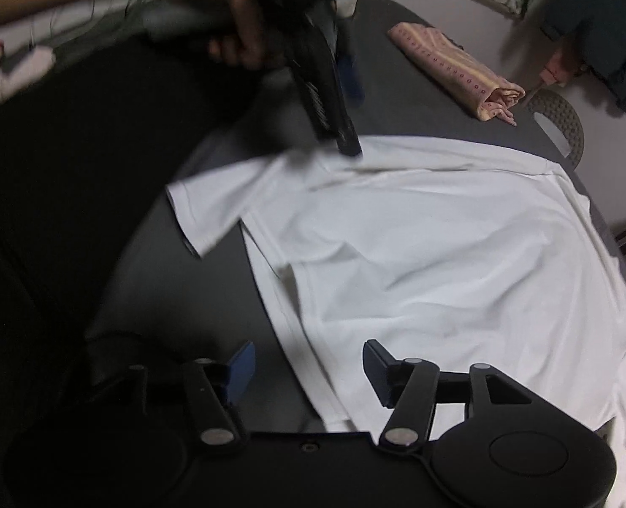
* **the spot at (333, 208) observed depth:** 286 millimetres.
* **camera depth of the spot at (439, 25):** 863 millimetres.
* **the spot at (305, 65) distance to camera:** 196 millimetres.
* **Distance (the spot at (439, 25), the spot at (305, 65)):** 1082 millimetres.
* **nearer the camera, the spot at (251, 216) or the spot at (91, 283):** The spot at (91, 283).
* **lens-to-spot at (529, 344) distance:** 265 millimetres.
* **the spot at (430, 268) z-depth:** 280 millimetres.
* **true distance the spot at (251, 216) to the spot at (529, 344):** 308 millimetres.
